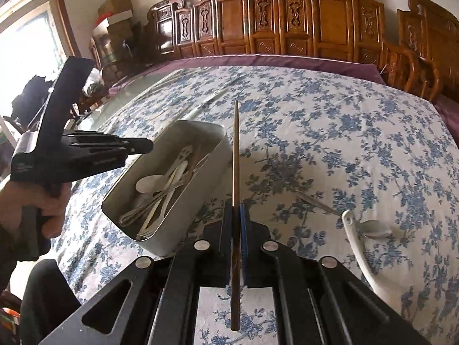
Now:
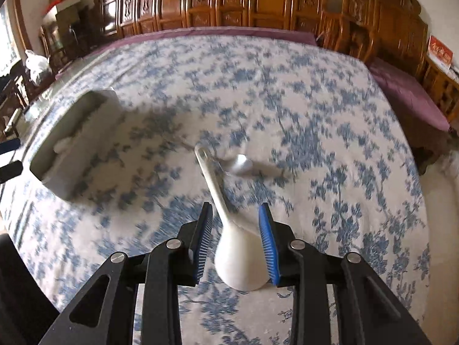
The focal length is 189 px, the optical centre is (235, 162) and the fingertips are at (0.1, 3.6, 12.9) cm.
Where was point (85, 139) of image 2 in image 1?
[195, 187]
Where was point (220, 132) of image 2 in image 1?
[352, 192]
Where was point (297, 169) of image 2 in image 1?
[413, 229]
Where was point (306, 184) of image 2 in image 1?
[419, 242]
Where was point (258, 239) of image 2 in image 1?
[398, 298]
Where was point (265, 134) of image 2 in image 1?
[388, 195]
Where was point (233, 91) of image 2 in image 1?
[349, 143]
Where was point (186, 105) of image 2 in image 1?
[307, 154]
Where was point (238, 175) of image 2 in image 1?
[374, 238]
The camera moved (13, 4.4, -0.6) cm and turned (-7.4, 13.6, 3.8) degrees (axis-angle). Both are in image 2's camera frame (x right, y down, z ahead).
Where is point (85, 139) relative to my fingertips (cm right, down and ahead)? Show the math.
Same point in image 1: (195, 187)
Lens distortion: too large to triangulate
Estimated depth: about 22.2 cm
Right of the camera: about -23.3 cm
Down from the camera: about -3.6 cm
From the fingertips = (right, down, depth) - fingertips = (-23.3, -3.6, 22.2) - (0.1, 3.6, 12.9) = (-23.4, -7.2, 9.3) cm
If I closed now, would that point be between the fingertips? no
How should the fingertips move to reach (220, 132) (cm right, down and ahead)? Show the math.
Same point in image 1: (352, 192)
Lens distortion: too large to triangulate
Estimated depth: about 26.8 cm
Right of the camera = (x - centre x) * depth / focal length = (220 - 235) * 26.8 / 189 = -2.1 cm
Down from the camera = (y - centre y) * depth / focal length = (132 - 162) * 26.8 / 189 = -4.3 cm
From the fingertips = (right, down, depth) - fingertips = (-2.1, -4.3, 26.8) - (0.1, 3.6, 12.9) = (-2.2, -7.9, 13.9) cm
If I closed now, would that point be between the fingertips? no
